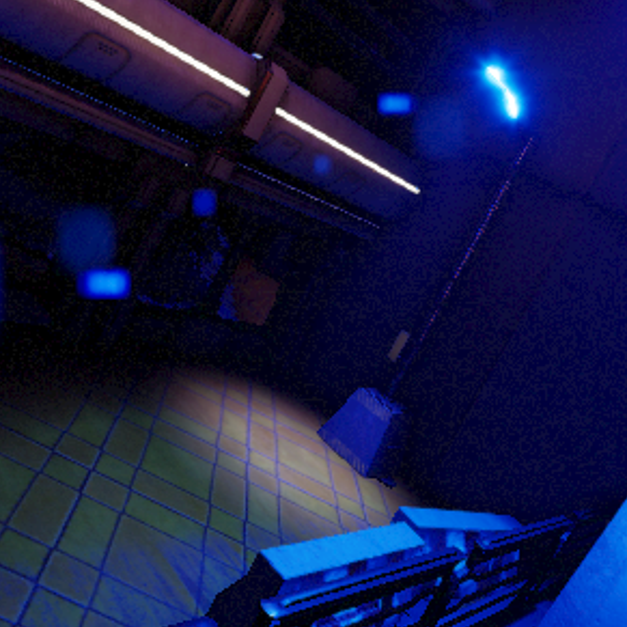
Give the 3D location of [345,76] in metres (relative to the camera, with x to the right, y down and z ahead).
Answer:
(0.55, -4.14, 11.45)

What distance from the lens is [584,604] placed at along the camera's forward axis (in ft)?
20.8

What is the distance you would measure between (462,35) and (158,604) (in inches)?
408

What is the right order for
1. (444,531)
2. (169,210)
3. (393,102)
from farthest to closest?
(393,102)
(169,210)
(444,531)

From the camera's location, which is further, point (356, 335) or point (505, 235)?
point (356, 335)

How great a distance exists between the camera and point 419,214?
1252cm

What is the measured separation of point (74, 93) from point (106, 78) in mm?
408

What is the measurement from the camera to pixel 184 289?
1146 cm

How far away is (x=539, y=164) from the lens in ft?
37.3

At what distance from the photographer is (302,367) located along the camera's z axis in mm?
13594

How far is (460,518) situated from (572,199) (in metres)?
5.24

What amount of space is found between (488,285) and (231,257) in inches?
169

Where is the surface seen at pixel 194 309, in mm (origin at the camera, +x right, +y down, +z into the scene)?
(-2050, -160, 11869)

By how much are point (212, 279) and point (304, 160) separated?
2.93 meters

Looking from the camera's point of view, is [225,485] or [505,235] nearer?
[225,485]

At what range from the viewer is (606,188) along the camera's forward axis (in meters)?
10.9

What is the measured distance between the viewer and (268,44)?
30.1 feet

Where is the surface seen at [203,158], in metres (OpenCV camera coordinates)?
(-1.48, -2.10, 8.89)

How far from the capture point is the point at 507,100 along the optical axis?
995cm

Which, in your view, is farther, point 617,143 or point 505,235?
point 505,235

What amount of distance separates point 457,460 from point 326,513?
10.8ft

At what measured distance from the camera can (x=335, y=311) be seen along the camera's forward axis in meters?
13.3

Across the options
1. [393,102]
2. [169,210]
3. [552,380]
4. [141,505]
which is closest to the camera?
[141,505]
